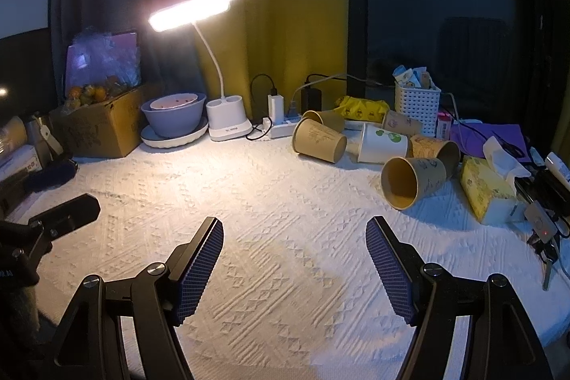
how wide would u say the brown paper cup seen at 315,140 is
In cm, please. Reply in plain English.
The width across the brown paper cup seen at 315,140 works out to 6 cm.

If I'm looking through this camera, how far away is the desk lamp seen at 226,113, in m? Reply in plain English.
From the lens, the desk lamp seen at 226,113 is about 0.57 m away.

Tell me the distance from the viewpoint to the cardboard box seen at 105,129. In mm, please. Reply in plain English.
The depth of the cardboard box seen at 105,129 is 422 mm.

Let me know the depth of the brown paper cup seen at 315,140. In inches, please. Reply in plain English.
From the viewpoint of this photo, the brown paper cup seen at 315,140 is 17 in away.

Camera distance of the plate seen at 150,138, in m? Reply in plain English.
The estimated depth of the plate seen at 150,138 from the camera is 0.51 m.

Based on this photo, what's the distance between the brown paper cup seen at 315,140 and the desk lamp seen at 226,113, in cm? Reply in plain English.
Taking depth into account, the brown paper cup seen at 315,140 and the desk lamp seen at 226,113 are 25 cm apart.

